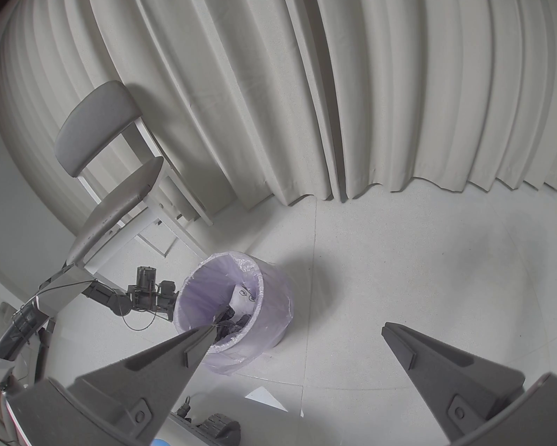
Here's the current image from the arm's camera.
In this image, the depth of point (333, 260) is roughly 0.577 m.
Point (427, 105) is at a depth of 0.416 m.
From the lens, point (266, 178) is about 0.834 m away.
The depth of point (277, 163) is 0.681 m.
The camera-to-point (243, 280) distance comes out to 0.438 m.
